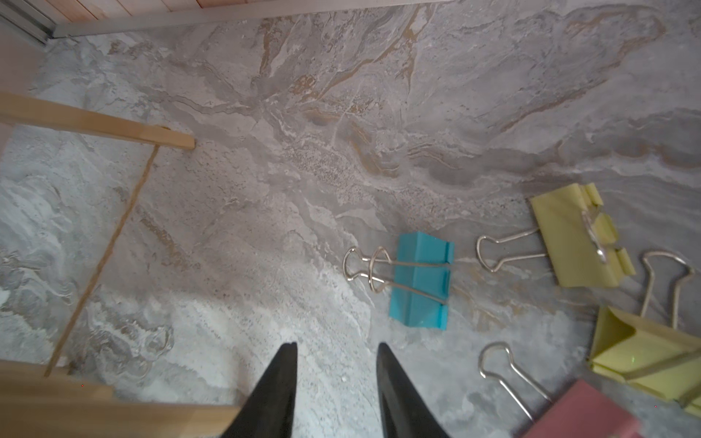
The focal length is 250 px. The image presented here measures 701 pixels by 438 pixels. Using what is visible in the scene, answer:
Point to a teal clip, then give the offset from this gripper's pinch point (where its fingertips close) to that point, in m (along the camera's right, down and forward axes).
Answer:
(421, 281), offset (0.049, -0.016, 0.046)

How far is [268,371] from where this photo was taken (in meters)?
0.068

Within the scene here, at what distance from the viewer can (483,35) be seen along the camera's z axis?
185 mm

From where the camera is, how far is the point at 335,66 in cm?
21.1

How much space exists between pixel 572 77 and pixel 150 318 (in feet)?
1.177

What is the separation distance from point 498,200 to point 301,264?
14.1 cm

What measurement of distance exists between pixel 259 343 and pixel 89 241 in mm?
207

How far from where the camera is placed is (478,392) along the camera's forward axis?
142 millimetres

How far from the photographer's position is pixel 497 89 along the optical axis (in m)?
0.174

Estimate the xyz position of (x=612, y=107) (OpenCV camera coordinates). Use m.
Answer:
(0.175, -0.064, 0.155)

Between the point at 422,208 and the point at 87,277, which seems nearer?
the point at 422,208

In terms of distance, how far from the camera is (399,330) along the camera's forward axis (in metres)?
0.159

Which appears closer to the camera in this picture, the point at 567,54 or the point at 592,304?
the point at 592,304

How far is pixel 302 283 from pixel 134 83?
28.7 cm

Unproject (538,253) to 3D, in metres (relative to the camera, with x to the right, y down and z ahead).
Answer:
(0.123, 0.021, 0.148)

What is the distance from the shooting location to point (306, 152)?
20.1 cm

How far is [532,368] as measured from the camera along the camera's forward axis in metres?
0.139

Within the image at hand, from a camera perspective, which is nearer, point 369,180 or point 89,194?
point 369,180
